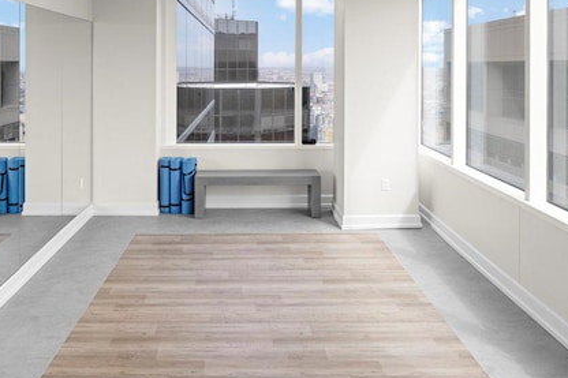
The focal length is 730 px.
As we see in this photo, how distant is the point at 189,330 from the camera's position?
438 cm

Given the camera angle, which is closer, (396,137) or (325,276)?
(325,276)

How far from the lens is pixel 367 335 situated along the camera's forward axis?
436 centimetres

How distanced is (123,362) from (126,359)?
4cm

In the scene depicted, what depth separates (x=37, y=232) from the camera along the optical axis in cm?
581

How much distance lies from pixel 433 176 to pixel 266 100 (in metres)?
2.28

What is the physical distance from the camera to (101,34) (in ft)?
24.7

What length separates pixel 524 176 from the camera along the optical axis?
17.1ft

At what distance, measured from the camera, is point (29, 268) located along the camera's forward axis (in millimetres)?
5492

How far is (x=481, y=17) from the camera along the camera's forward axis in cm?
633

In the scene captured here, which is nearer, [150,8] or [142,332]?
[142,332]

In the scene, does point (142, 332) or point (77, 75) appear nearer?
point (142, 332)

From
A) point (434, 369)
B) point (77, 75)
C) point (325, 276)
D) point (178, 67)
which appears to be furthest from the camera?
point (178, 67)

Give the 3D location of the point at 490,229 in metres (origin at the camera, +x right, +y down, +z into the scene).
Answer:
(1.59, 0.31, 5.70)

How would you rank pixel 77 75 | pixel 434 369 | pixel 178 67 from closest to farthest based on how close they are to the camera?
pixel 434 369 < pixel 77 75 < pixel 178 67

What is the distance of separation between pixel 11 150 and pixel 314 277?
95.7 inches

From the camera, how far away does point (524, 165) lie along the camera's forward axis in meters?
5.16

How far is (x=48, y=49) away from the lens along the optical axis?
19.7ft

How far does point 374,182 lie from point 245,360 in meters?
3.71

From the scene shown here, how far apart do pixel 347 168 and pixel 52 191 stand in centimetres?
284

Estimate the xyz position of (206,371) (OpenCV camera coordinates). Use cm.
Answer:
(-40, 94, 378)

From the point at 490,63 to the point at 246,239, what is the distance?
267cm

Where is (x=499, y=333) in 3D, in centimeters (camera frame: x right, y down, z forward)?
(128, 86, 444)
